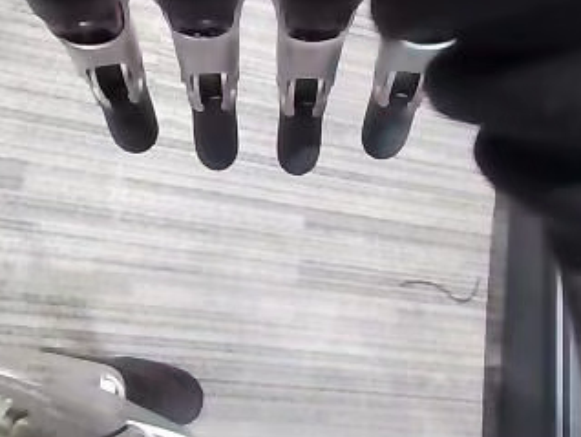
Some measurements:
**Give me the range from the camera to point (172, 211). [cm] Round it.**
61 centimeters

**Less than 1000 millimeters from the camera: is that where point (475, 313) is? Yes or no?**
yes

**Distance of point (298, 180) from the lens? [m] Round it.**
0.66 meters

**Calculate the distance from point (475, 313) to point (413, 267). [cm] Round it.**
10 centimeters

